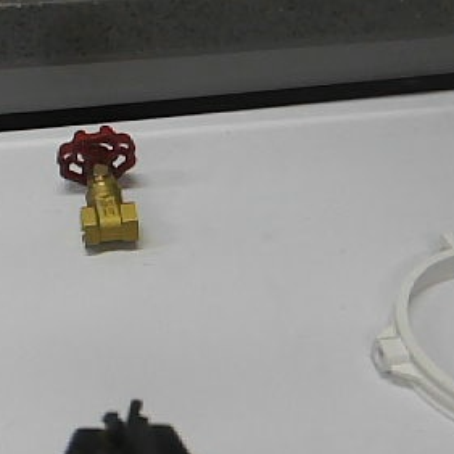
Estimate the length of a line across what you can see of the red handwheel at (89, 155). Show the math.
True size ≈ 5.0 cm
Edge pixels: (59, 162), (134, 145)
Size in the image = √((134 − 59)² + (162 − 145)²) = 77 px
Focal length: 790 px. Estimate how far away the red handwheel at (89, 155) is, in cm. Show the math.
Distance = focal length × true size / size in the image = 790 × 5.0 / 77 = 51.3 cm
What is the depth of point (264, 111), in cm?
58.5
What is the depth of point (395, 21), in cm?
53.7
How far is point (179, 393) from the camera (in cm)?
41.7
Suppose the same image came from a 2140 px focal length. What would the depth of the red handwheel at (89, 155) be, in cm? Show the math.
Distance = focal length × true size / size in the image = 2140 × 5.0 / 77 = 139.0 cm
